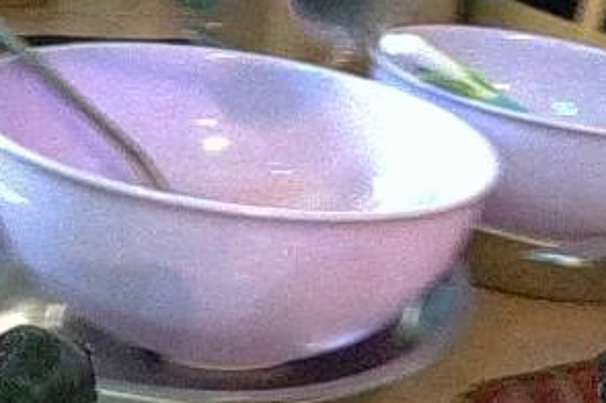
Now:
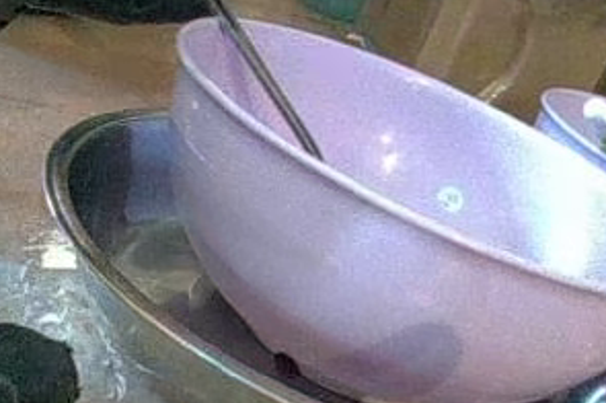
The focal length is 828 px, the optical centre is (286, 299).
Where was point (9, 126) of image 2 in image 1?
out of view
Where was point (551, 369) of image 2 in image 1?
[362, 299]
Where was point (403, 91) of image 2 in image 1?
[223, 73]
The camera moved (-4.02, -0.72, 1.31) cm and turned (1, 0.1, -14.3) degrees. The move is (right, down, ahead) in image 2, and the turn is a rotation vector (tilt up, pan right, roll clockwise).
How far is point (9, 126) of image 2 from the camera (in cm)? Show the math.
In image 1: out of view, so can't triangulate
Estimated depth ≈ 29.4 cm
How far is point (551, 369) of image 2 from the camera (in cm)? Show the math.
In image 1: (362, 299)
Lens distortion: small
With the camera's turn undone = (362, 299) rotated by (-1, -0.1, 14.3) degrees = (356, 332)
Disparity in x = 356 − 551 = -195 px
Pixels from centre = 356 − 286 = 70 px
Depth = (focal length × move right − pixels from centre × move ahead) ÷ disparity = (828 × (-4.02) − 70 × 1.31) ÷ (-195) = (-3328.56 − 91.7) ÷ (-195) = -3420.26 ÷ (-195) = 17.5 cm
